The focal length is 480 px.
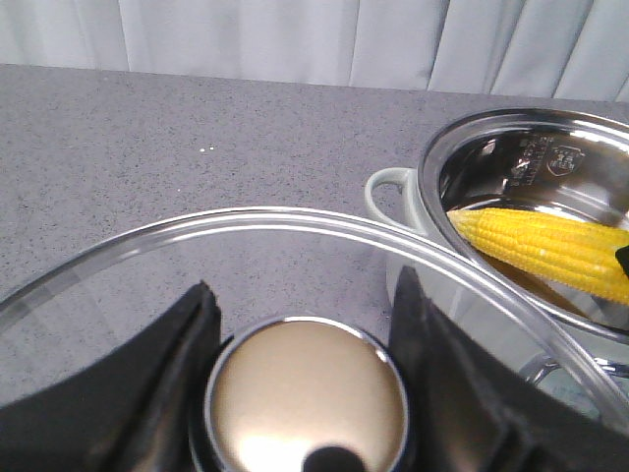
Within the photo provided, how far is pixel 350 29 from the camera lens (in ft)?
2.134

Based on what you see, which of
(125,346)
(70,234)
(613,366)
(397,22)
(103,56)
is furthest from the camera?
(103,56)

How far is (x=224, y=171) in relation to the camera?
0.546 meters

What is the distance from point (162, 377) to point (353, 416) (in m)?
0.037

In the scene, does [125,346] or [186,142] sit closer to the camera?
[125,346]

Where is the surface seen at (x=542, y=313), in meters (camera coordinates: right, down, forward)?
(0.079, 0.035, 0.170)

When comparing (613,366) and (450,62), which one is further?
(450,62)

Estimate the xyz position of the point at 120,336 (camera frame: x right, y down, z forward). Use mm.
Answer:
(-148, 93, 369)

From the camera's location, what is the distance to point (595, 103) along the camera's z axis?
0.715 metres

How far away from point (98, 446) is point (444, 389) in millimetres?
59

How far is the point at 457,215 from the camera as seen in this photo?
0.391 metres

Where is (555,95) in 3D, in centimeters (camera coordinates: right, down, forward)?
(35.8, -17.6, 72.3)

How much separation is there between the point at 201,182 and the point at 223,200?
39mm

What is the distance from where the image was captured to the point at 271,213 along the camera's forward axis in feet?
0.657

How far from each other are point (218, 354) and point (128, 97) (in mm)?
621

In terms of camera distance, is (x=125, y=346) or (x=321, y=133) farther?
(x=321, y=133)

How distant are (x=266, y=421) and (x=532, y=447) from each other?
0.047 m

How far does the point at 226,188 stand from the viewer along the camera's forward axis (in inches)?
20.65

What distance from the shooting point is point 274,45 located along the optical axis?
0.676m

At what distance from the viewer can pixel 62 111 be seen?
0.616m

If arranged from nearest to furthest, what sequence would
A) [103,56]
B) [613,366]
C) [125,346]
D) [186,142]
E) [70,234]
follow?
[125,346] < [613,366] < [70,234] < [186,142] < [103,56]

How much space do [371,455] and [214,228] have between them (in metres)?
0.125

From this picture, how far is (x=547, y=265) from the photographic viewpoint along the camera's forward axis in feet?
1.137
